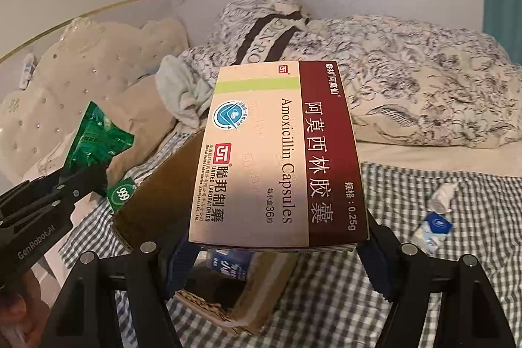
Question: How far are the box at (278,182) and the cloth at (185,93) from each other?
Answer: About 0.724 m, straight-line.

Question: How wide is the box at (278,182), for grasping purposes?
Answer: Something like 0.071 m.

Question: The box at (278,182) is how far from the camera?
Answer: Depth: 0.094 m.

